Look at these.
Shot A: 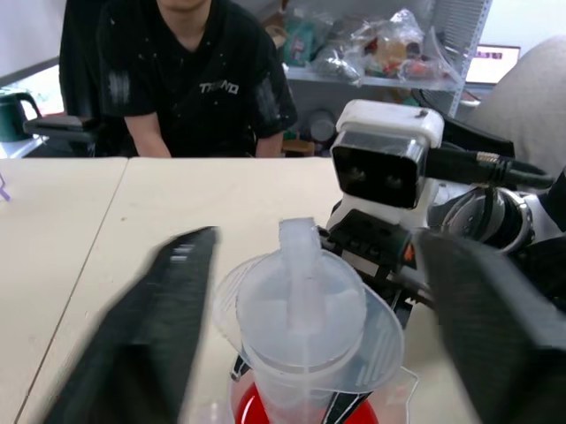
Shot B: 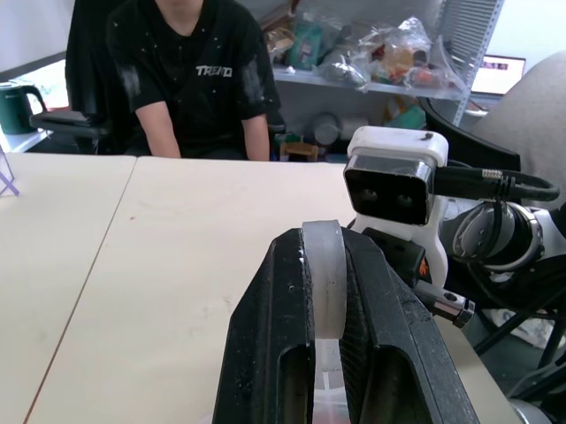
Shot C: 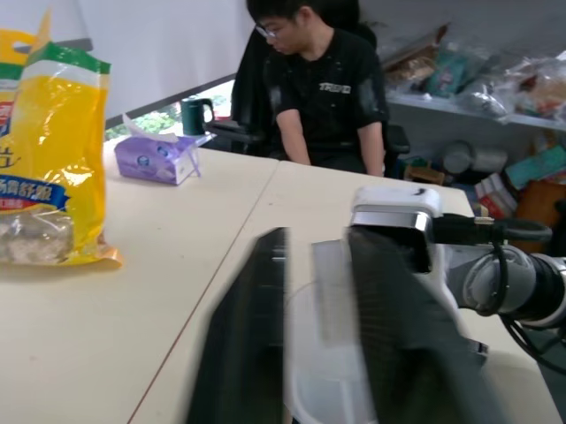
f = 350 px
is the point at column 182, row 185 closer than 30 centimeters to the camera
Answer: no
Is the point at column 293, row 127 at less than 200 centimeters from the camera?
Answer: yes
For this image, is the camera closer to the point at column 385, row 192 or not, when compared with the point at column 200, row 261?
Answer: yes
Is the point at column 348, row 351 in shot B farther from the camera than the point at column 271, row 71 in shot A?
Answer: no
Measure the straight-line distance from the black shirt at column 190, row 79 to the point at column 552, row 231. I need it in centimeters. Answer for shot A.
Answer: 82.2 centimeters
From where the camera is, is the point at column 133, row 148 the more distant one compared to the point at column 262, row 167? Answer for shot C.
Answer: no
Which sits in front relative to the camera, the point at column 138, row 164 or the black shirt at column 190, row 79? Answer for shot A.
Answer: the point at column 138, row 164
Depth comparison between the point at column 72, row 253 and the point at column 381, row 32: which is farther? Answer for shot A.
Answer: the point at column 381, row 32
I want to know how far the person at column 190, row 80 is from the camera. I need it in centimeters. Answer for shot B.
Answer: 90.5 centimeters
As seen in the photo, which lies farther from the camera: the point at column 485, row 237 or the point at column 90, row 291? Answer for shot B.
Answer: the point at column 90, row 291
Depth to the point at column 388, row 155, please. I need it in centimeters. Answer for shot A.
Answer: 15.0 centimeters
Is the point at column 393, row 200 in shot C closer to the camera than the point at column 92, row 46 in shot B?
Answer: yes
